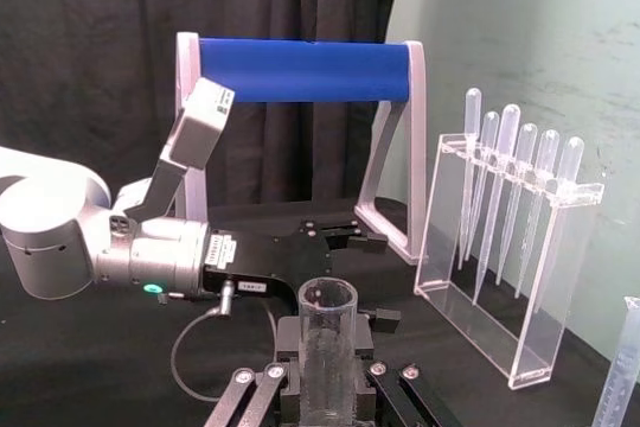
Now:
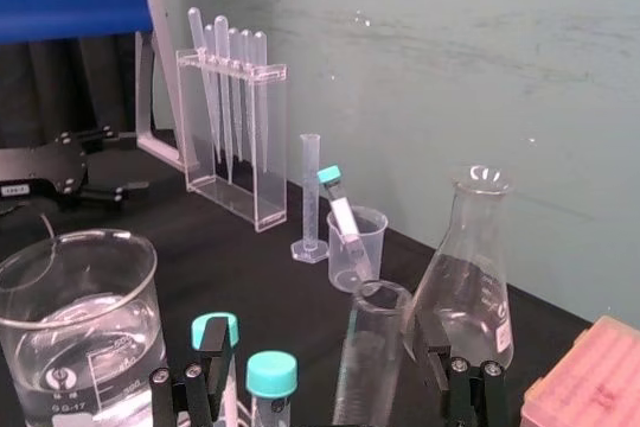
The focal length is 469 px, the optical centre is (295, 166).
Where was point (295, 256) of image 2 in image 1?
out of view
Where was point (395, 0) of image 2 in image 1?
out of view
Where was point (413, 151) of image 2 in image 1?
out of view
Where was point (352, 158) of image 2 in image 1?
[614, 280]
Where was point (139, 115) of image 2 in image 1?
[366, 184]
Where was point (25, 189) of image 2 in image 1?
[262, 287]
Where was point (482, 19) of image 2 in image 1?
out of view
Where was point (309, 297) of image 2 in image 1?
out of view
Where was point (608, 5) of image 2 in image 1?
out of view
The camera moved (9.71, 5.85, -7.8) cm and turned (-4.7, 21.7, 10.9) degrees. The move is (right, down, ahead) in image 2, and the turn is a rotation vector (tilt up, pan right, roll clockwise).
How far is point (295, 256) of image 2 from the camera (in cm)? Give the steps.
Match in image 1: out of view, so can't triangulate
Estimated depth: about 49.4 cm
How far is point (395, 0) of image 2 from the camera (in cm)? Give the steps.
Match in image 1: out of view, so can't triangulate
Estimated depth: about 77.3 cm
